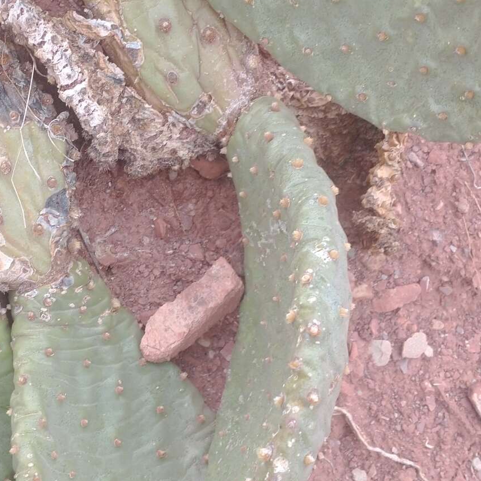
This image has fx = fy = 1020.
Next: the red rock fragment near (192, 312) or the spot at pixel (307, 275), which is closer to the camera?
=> the spot at pixel (307, 275)
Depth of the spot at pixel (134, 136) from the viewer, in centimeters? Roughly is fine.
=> approximately 68cm
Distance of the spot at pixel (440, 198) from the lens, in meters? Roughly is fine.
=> approximately 0.79m
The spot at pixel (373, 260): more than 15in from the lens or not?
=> yes
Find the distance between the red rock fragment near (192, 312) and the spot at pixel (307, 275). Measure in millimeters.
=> approximately 153mm
